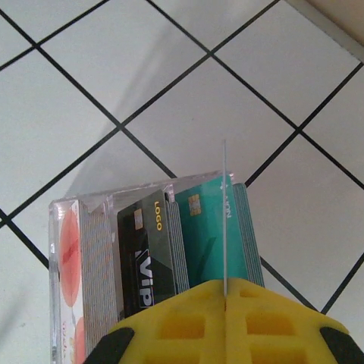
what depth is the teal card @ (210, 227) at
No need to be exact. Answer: Approx. 145 mm
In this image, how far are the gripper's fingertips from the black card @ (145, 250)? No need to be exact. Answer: Approx. 73 mm
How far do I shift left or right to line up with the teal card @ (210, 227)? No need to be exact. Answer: Left by 6 mm
